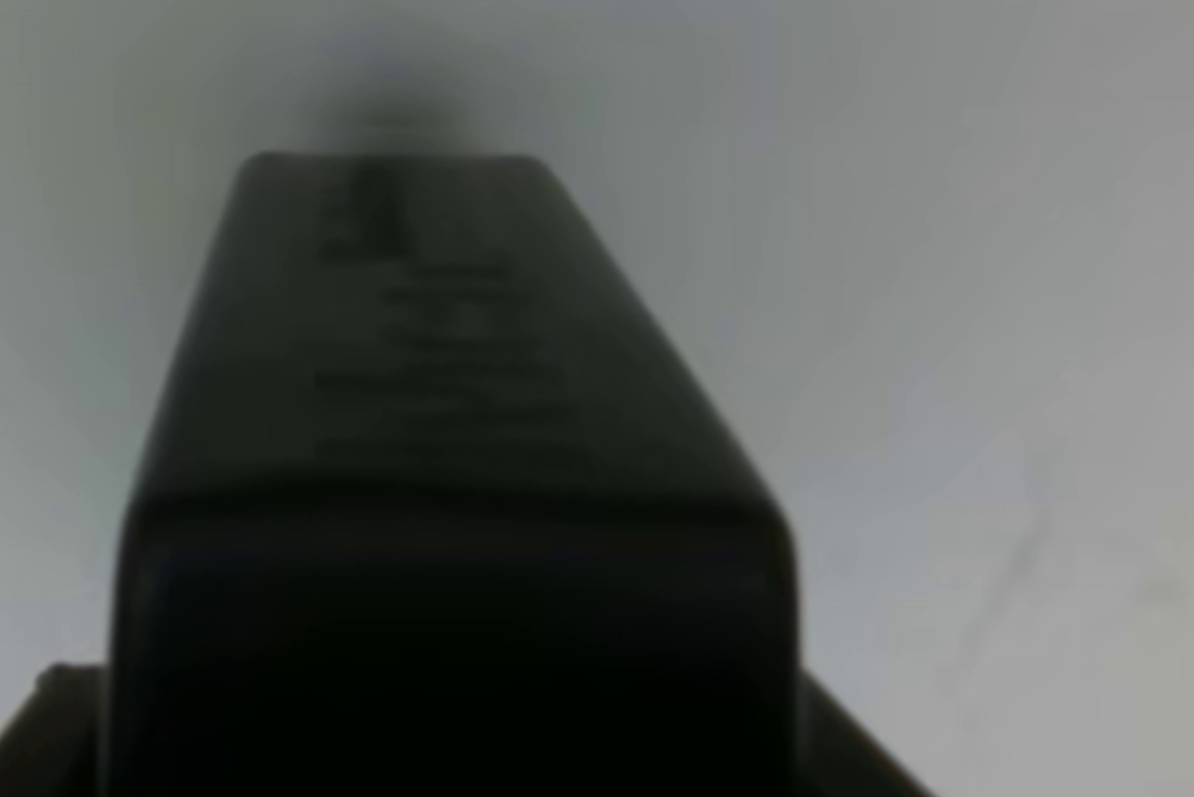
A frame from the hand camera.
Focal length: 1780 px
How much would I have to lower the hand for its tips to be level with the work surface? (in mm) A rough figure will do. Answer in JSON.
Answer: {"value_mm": 76}
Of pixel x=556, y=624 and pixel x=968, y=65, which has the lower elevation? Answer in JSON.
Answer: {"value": "pixel x=968, y=65"}
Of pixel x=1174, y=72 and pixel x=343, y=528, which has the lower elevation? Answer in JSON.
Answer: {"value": "pixel x=1174, y=72"}
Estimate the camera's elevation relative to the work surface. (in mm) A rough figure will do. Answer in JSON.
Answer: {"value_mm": 185}
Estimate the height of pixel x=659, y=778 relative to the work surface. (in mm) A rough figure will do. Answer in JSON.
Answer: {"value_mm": 113}
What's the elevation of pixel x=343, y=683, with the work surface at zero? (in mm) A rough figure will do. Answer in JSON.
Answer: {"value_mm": 112}
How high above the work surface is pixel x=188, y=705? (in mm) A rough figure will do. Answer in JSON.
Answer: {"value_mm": 112}
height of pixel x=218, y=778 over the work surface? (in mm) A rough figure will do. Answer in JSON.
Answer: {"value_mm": 113}
